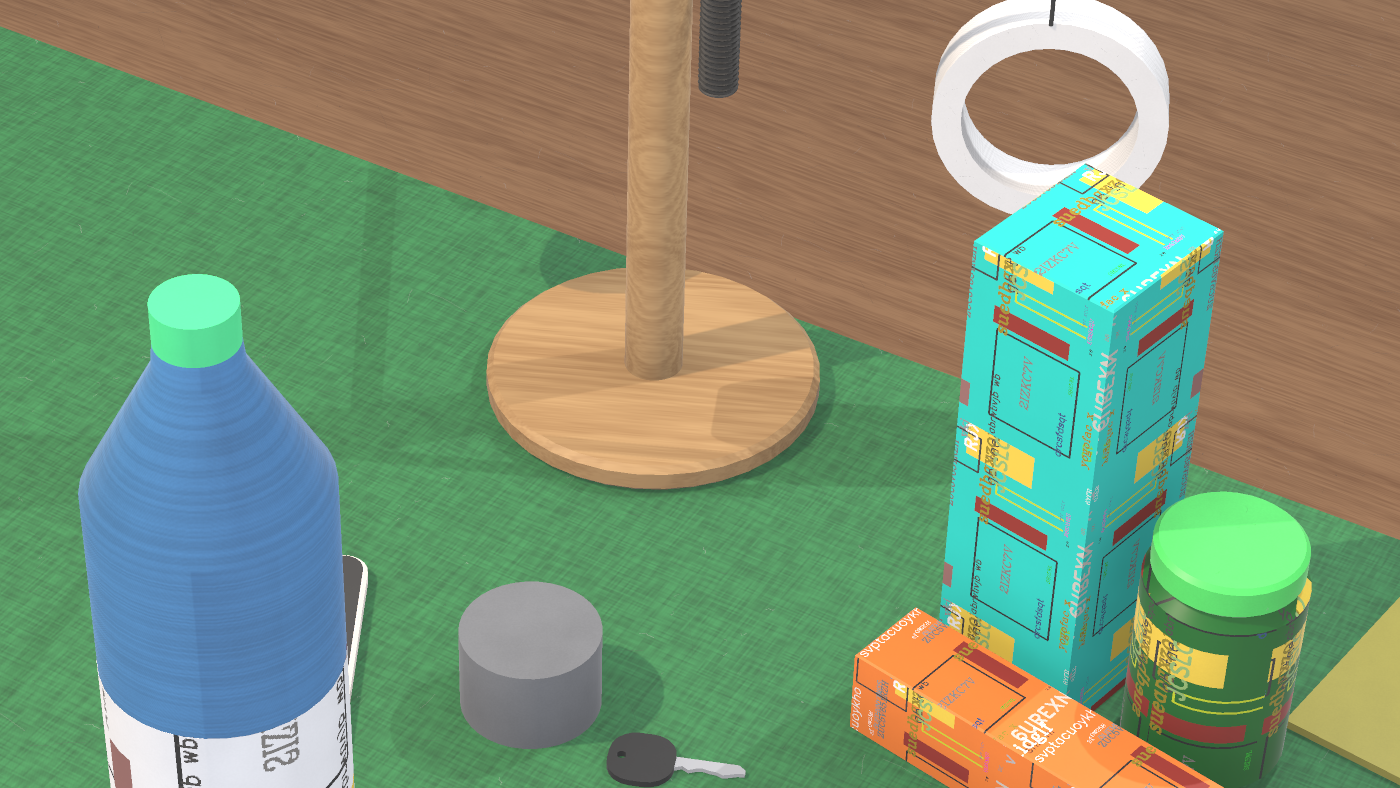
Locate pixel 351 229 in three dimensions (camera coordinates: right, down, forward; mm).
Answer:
(-169, -80, 1706)

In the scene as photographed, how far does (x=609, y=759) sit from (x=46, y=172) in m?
0.50

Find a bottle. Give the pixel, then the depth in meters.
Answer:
(215, 568), 1.163 meters

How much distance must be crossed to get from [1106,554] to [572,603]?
220 mm

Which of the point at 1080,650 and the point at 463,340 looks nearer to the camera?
the point at 1080,650

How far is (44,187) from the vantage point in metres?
1.73

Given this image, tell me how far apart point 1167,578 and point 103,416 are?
0.51 m

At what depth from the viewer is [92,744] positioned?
142.6 centimetres

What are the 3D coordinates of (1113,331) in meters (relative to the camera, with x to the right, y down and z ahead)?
(0.154, -0.023, 1.310)

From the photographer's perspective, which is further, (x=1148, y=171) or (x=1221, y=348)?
(x=1221, y=348)

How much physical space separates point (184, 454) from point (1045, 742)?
1.307ft

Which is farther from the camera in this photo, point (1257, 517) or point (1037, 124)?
point (1037, 124)

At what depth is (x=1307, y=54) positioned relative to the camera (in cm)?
304.2

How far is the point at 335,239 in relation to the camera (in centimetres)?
169.9

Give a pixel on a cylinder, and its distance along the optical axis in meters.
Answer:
(530, 665), 1.413 meters

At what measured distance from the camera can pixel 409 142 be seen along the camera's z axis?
9.527 ft

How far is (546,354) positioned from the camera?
161.1 cm

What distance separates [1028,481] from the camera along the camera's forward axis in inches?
54.34

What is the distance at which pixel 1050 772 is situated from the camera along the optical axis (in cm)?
137.0
